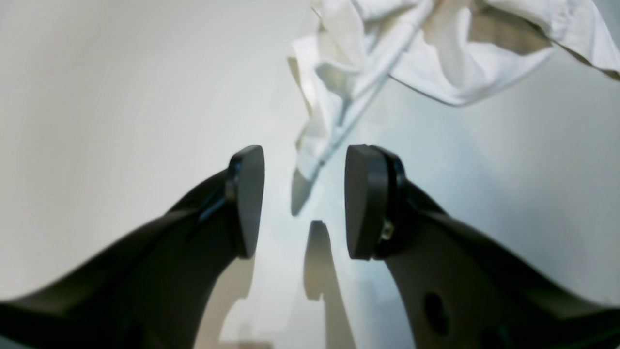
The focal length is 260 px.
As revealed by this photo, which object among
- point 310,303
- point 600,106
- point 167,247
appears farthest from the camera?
point 600,106

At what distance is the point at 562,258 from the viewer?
0.176m

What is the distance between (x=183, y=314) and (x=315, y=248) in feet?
0.341

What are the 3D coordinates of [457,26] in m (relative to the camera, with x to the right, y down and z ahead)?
(0.119, -0.126, 0.219)

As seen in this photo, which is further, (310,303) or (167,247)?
(310,303)

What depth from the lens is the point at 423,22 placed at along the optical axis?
233 mm

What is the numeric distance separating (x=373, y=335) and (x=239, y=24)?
0.803ft

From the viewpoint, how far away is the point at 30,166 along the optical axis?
0.537ft

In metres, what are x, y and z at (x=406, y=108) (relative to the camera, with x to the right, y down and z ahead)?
(0.070, -0.053, 0.202)

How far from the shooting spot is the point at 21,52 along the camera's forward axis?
0.612 feet

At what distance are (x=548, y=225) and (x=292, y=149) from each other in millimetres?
187

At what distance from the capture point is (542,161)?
198 millimetres

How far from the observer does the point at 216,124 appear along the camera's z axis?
0.608ft

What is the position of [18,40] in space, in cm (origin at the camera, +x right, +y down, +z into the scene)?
(-22.1, -10.1, 18.9)

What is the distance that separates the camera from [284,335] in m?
0.152

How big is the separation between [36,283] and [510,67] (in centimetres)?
37.0

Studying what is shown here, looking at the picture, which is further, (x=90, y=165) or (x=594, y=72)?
(x=594, y=72)

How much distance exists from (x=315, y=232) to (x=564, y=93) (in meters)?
0.244

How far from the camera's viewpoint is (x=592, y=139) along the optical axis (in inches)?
8.24

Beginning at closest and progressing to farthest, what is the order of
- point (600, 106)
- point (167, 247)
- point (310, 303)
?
point (167, 247) → point (310, 303) → point (600, 106)

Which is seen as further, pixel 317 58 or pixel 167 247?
pixel 317 58

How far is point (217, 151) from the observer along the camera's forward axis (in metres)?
0.180

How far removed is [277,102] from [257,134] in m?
0.029
